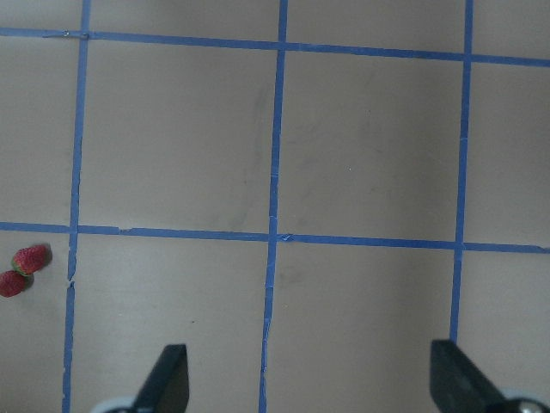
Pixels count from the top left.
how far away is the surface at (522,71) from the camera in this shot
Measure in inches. 19.8 in.
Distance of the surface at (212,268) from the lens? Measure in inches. 19.5 in.
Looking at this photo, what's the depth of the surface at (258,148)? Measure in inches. 19.4 in.
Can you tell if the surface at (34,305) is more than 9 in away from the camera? Yes.
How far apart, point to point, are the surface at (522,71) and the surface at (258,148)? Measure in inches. 13.7 in.
